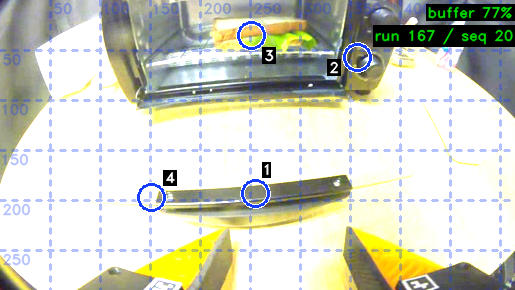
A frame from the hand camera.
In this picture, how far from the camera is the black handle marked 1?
Maybe 15.1 centimeters.
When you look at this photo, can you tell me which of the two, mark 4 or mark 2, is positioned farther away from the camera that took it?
The farther one is mark 2.
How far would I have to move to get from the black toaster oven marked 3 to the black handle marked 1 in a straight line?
Roughly 20.4 centimeters in a straight line.
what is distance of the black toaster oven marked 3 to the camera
Around 23.4 centimeters.
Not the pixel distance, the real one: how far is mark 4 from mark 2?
Looks like 28.6 centimeters.
